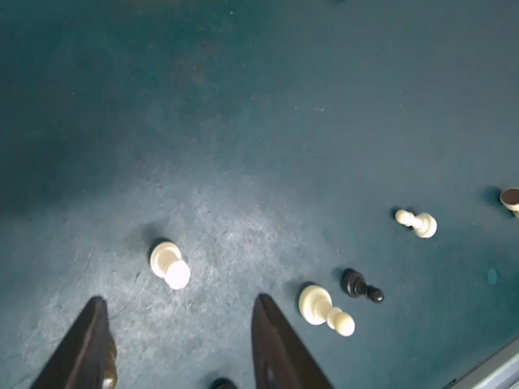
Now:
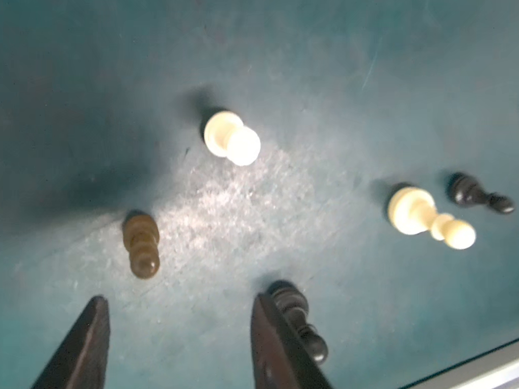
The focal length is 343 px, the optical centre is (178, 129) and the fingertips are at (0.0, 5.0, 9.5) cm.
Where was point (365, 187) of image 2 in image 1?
[279, 288]
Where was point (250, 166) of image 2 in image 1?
[186, 284]
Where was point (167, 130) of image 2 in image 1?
[121, 260]
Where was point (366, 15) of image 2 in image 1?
[263, 160]
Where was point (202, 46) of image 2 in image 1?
[146, 193]
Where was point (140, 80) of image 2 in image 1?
[99, 222]
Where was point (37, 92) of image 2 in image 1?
[17, 240]
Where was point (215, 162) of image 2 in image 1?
[160, 281]
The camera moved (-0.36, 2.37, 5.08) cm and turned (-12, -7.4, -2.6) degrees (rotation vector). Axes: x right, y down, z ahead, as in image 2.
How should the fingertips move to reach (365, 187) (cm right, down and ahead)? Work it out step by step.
In image 1: (279, 288)
Lens distortion: small
With the camera's turn undone = (279, 288) rotated by (12, 7.4, 2.6) degrees = (314, 217)
Parallax in x = 314 - 365 = -51 px
Pixels from centre = 314 - 178 = 136 px
Depth = (focal length × move right - pixels from centre × move ahead) / parallax = (343 × (-0.36) - 136 × 5.08) / (-51) = (-123.48 - 690.88) / (-51) = -814.36 / (-51) = 16.0 cm
Right of the camera ≈ 8.7 cm
Down from the camera ≈ 2.5 cm
From the fingertips = (right, down, depth) - fingertips = (8.7, 2.5, 16.0) - (0.0, 5.0, 9.5) = (8.7, -2.5, 6.5) cm
Would closing now pinch that exact spot? no
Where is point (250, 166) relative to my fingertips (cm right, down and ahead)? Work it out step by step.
In image 1: (186, 284)
Lens distortion: small, but non-square pixels can throw off triangulation
Depth by eye ≈ 15.0 cm
Right of the camera = (x - centre x) × depth / focal length = (250 - 178) × 15.0 / 343 = 3.1 cm
Down from the camera = (y - centre y) × depth / focal length = (166 - 129) × 15.0 / 343 = 1.6 cm
From the fingertips = (right, down, depth) - fingertips = (3.1, 1.6, 15.0) - (0.0, 5.0, 9.5) = (3.1, -3.4, 5.5) cm
Would closing now pinch that exact spot? no
